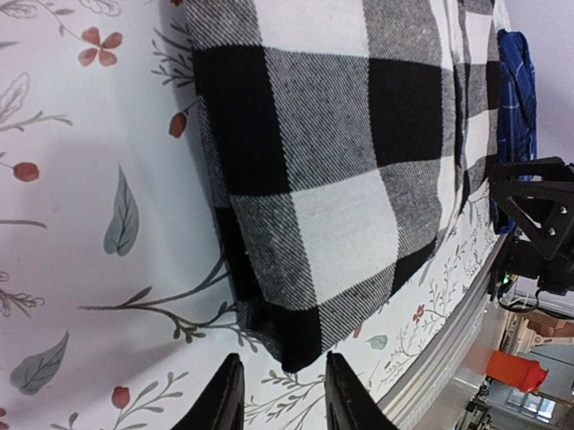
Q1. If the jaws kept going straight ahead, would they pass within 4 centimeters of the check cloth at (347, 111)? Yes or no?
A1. no

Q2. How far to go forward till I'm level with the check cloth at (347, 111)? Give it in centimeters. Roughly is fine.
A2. The check cloth at (347, 111) lies ahead of the gripper tips, along the gripper axis, by 3 centimeters.

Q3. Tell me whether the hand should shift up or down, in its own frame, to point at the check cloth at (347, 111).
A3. For pointing at the check cloth at (347, 111), the required vertical shift in the gripper frame is up.

